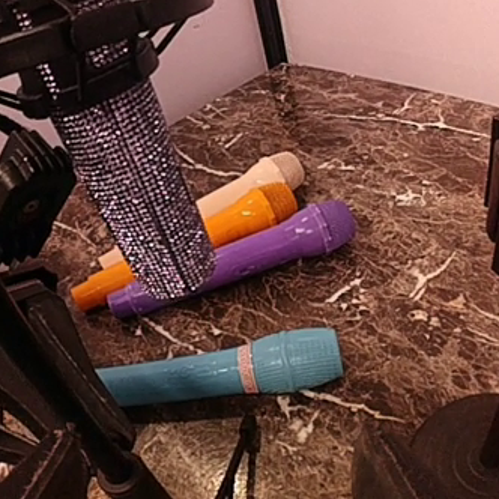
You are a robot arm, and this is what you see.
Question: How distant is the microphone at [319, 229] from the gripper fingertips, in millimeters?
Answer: about 362 millimeters

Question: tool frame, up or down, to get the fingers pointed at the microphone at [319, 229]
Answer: down

